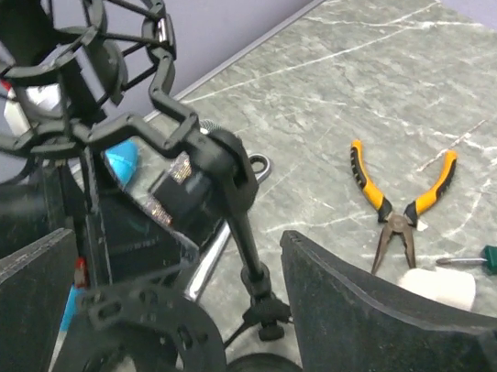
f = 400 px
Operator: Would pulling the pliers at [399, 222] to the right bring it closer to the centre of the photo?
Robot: no
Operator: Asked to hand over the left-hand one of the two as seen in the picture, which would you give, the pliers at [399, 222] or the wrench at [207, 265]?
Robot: the wrench
